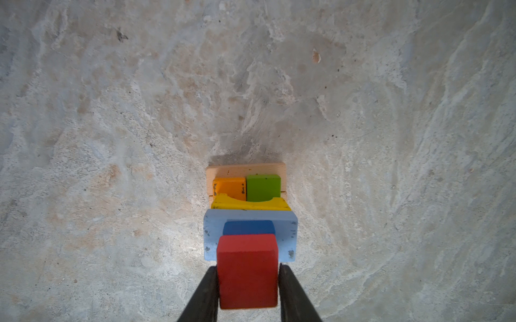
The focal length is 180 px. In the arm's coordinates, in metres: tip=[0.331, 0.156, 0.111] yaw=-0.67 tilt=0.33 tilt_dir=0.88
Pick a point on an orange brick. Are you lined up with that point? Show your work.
Orange brick: pixel (230, 186)
Going straight down, the gripper lands at: (246, 277)
Gap right in the image ≈ -0.013 m
Gap up in the image ≈ 0.031 m
Image right, in the arm's axes = (cos(yaw), sin(yaw)) = (cos(-0.67), sin(-0.67)) = (0.784, -0.621)
Image up, in the arm's axes = (-sin(yaw), cos(yaw)) = (0.621, 0.784)
Move = gap right · image right + gap up · image up = -0.013 · (0.784, -0.621) + 0.031 · (0.621, 0.784) = (0.009, 0.032) m
Target = tip + move = (0.331, 0.156) + (0.009, 0.032) = (0.340, 0.188) m
Length of the move = √(0.009² + 0.032²) = 0.033 m
Lined up (within 0.02 m)? 0.033 ≥ 0.02, so no
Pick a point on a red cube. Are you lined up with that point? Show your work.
Red cube: pixel (246, 253)
Going straight down, the gripper lands at: (246, 277)
Gap right in the image ≈ 0.000 m
Gap up in the image ≈ 0.016 m
Image right, in the arm's axes = (cos(yaw), sin(yaw)) = (cos(-0.67), sin(-0.67)) = (0.784, -0.621)
Image up, in the arm's axes = (-sin(yaw), cos(yaw)) = (0.621, 0.784)
Move = gap right · image right + gap up · image up = 0.000 · (0.784, -0.621) + 0.016 · (0.621, 0.784) = (0.010, 0.013) m
Target = tip + move = (0.331, 0.156) + (0.010, 0.013) = (0.341, 0.169) m
Length of the move = √(0.010² + 0.013²) = 0.016 m
Lined up (within 0.02 m)? 0.016 < 0.02, so yes
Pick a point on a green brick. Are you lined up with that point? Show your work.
Green brick: pixel (264, 185)
Going straight down, the gripper lands at: (246, 277)
Gap right in the image ≈ 0.016 m
Gap up in the image ≈ 0.032 m
Image right, in the arm's axes = (cos(yaw), sin(yaw)) = (cos(-0.67), sin(-0.67)) = (0.784, -0.621)
Image up, in the arm's axes = (-sin(yaw), cos(yaw)) = (0.621, 0.784)
Move = gap right · image right + gap up · image up = 0.016 · (0.784, -0.621) + 0.032 · (0.621, 0.784) = (0.032, 0.015) m
Target = tip + move = (0.331, 0.156) + (0.032, 0.015) = (0.363, 0.171) m
Length of the move = √(0.032² + 0.015²) = 0.035 m
Lined up (within 0.02 m)? 0.035 ≥ 0.02, so no
